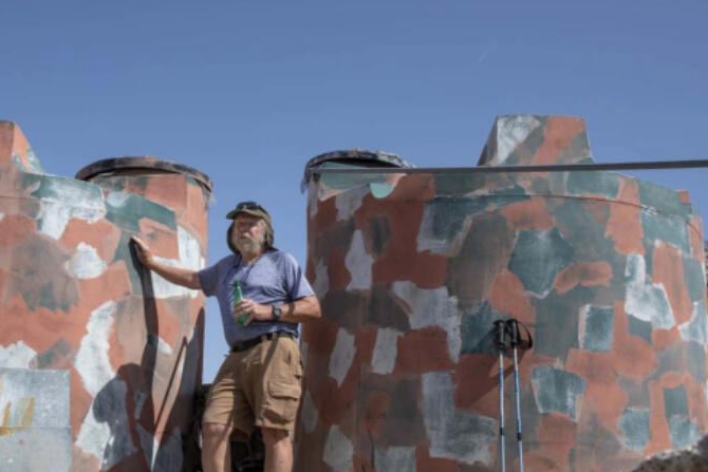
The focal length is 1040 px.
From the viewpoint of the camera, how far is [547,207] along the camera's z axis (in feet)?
22.4

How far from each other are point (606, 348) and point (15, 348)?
3.77 m

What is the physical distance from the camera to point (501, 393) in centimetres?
646

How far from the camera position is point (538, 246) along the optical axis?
673 centimetres

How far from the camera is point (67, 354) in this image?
265 inches

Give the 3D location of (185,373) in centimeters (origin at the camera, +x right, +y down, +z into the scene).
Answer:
(-125, 102, 763)

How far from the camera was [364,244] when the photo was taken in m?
7.07

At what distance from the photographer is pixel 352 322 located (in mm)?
6982

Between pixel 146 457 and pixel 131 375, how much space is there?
0.58 m

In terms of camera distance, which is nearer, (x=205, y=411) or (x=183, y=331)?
(x=205, y=411)

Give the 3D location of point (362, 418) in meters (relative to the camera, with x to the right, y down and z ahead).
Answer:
(0.06, 1.19, 6.76)

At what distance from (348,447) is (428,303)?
1.08m

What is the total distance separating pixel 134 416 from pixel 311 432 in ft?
4.01

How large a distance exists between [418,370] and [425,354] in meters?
0.11

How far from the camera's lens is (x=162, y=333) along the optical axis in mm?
7392

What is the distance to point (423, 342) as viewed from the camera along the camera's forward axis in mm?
6673

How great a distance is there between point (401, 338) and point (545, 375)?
93 centimetres

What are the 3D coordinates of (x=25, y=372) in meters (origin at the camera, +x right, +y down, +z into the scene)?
(-2.10, 0.87, 6.49)

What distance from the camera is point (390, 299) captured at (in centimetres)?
686

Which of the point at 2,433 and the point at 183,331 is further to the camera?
the point at 183,331
